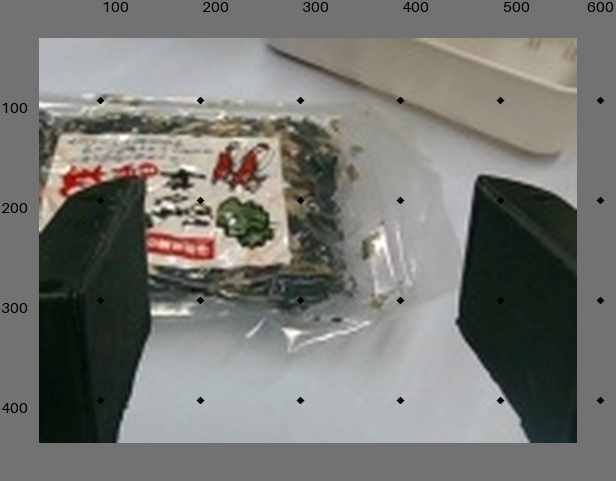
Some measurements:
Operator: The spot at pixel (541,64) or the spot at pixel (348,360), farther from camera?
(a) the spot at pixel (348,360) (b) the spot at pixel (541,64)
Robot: (b) the spot at pixel (541,64)
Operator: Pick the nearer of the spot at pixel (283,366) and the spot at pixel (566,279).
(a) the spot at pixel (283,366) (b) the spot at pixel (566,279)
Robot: (b) the spot at pixel (566,279)
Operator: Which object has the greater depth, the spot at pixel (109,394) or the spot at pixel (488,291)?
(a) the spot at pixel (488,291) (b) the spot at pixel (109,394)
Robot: (a) the spot at pixel (488,291)
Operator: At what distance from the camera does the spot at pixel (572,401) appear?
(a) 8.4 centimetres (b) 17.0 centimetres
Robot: (a) 8.4 centimetres
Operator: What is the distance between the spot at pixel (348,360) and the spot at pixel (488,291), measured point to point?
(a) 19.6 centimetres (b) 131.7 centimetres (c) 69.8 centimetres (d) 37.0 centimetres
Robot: (a) 19.6 centimetres
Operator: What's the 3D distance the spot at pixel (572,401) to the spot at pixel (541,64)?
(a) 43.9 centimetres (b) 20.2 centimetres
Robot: (a) 43.9 centimetres
